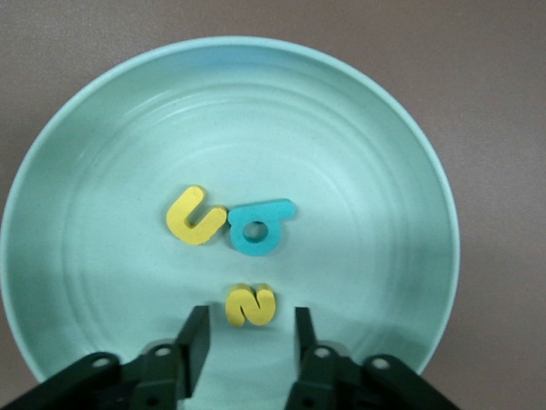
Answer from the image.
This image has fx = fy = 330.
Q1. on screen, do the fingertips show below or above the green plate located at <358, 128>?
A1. Below

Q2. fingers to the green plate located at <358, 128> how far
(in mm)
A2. Approximately 108 mm

